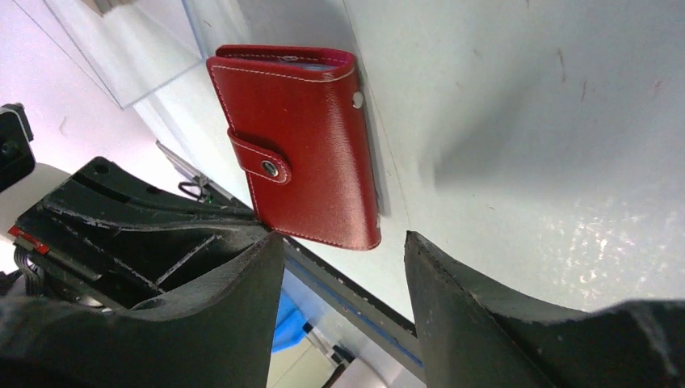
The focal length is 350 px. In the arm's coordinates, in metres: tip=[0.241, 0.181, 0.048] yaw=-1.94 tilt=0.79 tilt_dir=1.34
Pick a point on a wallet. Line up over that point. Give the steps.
Wallet: at (299, 145)
Going straight down, the gripper lands at: (399, 186)
Offset right in the picture ≈ -0.041 m
Offset up in the picture ≈ 0.016 m
Picture right, in the arm's axes = (cos(yaw), sin(yaw)) = (cos(-1.94), sin(-1.94)) = (-0.361, -0.933)
Picture up, in the arm's axes = (-sin(yaw), cos(yaw)) = (0.933, -0.361)
Move = offset right × picture right + offset up × picture up = -0.041 × (-0.361, -0.933) + 0.016 × (0.933, -0.361) = (0.030, 0.032) m
New position = tip + move = (0.241, 0.181) + (0.030, 0.032) = (0.271, 0.213) m
Distance to move = √(0.030² + 0.032²) = 0.044 m
Lined up already (within 0.02 m)? 0.044 ≥ 0.02, so no
